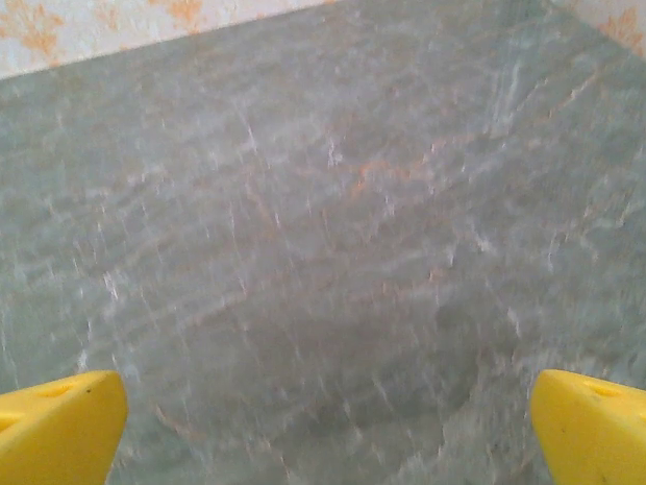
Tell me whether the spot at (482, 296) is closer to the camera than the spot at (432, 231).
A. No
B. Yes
B. Yes
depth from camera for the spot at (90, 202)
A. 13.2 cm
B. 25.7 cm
B. 25.7 cm
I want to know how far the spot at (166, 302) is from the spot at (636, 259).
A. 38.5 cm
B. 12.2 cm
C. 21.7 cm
C. 21.7 cm
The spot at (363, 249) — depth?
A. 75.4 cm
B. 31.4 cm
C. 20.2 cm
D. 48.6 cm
C. 20.2 cm
